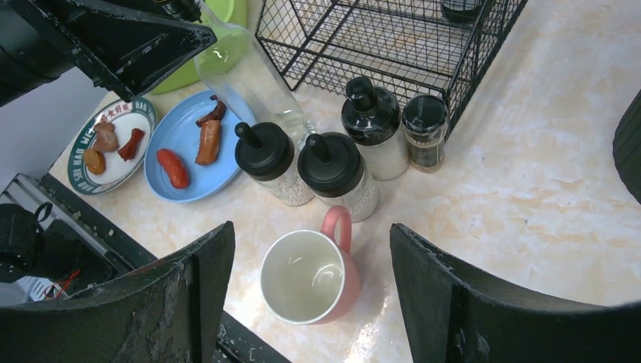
### Sorting items by how far they are from the camera, farthest first, does the black cap at (330, 160) come after the sausage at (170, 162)?
yes

### Listing the sausage and the black-lidded jar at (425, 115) by position from left to right, someone accidentally reversed the order. Which ended up first, the sausage or the black-lidded jar?
the black-lidded jar

### During a right-to-left gripper sweep in the camera's view, is the sausage reached after or before the gripper's present spot?
after

### Someone behind the camera has a finger on the pink mug. Should I tell them to slide it right or left to reach the black-lidded jar?
right

### Which statement about distance from the camera is false: the black cap at (330, 160) is nearer or the sausage is nearer?
the sausage is nearer

### If y increases upward from the bottom of the image, is the y of the pink mug minus the y of the black-lidded jar positive or negative?
negative

